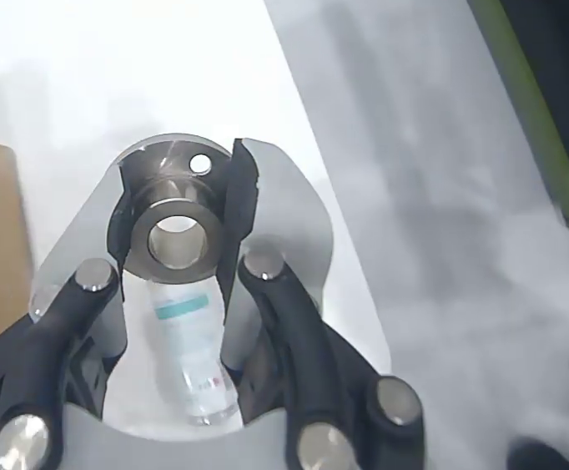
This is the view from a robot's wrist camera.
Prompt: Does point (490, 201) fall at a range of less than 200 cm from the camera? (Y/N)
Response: Y

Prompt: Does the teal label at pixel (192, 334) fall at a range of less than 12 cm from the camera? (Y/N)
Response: N

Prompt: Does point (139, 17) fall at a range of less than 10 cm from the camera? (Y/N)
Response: N

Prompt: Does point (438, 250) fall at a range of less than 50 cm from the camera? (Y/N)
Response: N

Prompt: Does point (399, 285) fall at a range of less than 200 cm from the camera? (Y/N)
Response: Y

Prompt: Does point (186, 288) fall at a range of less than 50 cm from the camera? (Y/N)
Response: Y

